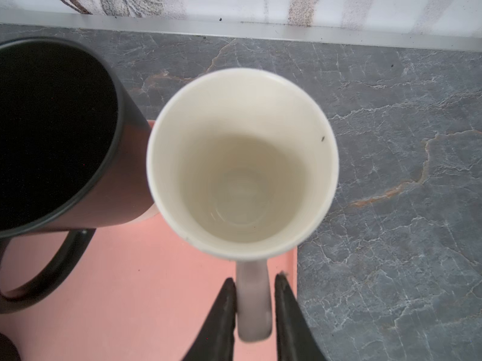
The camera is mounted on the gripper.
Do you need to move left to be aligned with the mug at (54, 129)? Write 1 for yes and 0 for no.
1

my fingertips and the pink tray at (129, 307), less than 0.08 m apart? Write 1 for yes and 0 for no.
0

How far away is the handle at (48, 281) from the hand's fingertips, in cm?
11.8 cm.

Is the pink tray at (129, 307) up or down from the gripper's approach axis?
Down.

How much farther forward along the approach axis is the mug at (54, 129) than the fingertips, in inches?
2.8 in.

